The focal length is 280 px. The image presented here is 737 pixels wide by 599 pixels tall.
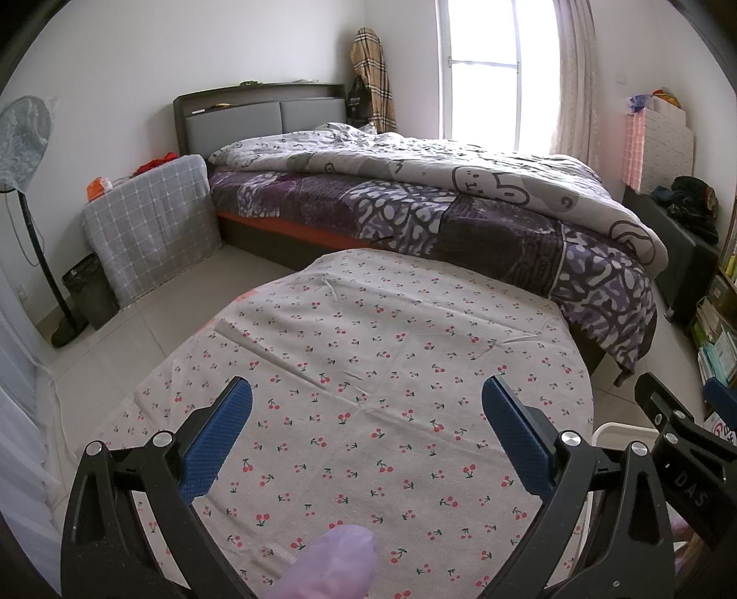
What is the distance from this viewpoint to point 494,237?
0.530m

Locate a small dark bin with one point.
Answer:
(90, 290)

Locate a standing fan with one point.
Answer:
(23, 143)

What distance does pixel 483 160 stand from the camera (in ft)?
3.384

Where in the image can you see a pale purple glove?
(334,565)

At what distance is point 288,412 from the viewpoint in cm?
31.6

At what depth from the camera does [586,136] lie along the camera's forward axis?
4.740ft

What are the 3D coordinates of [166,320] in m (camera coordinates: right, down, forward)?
(-0.763, 0.072, 0.880)

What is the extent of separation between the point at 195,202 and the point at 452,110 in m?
2.304

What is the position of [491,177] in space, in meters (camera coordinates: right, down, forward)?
(0.310, -0.314, 0.619)

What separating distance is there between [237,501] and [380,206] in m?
0.657

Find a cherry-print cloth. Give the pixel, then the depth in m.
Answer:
(369, 369), 0.366 m

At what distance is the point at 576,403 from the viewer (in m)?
0.282

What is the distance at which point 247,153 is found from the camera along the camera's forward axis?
127.5 cm

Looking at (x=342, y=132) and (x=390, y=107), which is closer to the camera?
(x=342, y=132)

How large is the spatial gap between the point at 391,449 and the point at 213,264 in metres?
1.240

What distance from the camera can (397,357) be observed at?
38.1cm

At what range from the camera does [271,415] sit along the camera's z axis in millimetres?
310

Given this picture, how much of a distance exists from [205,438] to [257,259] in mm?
1245

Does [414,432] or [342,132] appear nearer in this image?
[414,432]

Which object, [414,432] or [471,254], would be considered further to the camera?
[471,254]
